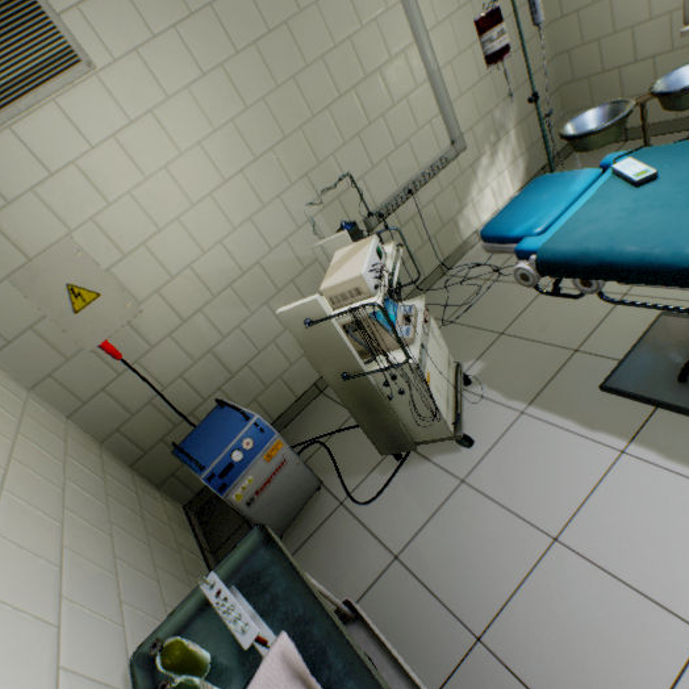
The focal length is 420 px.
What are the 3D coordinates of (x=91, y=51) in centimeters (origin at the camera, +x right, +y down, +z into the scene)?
(-127, -146, 217)

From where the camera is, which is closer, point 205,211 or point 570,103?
point 205,211

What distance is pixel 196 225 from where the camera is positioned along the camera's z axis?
260cm

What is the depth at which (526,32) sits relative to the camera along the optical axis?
3679mm

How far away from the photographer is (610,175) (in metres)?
1.87

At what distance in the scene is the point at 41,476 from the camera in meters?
1.64

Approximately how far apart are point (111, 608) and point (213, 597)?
486 mm

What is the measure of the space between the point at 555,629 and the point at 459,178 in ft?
10.6

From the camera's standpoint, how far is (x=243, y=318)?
9.43 feet

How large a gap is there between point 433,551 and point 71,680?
4.70ft

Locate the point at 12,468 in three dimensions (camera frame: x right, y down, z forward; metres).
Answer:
(-1.24, 0.47, 1.52)

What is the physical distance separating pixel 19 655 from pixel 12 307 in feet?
6.08

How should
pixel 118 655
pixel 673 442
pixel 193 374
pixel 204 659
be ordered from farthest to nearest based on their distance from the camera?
pixel 193 374, pixel 673 442, pixel 118 655, pixel 204 659

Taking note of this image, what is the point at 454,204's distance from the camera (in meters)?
3.66

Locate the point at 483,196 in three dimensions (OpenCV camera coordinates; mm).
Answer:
(1214, -1287, 3820)

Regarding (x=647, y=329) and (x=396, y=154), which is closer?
(x=647, y=329)

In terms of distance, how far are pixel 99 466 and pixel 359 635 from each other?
1.63 m

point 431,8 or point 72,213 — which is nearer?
point 72,213

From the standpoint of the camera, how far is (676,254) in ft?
4.38

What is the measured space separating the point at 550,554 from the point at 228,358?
2.16 meters

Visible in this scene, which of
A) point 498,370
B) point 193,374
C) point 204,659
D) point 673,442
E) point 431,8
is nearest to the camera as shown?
point 204,659

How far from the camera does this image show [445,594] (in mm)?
1733

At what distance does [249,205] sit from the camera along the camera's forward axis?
9.00 ft
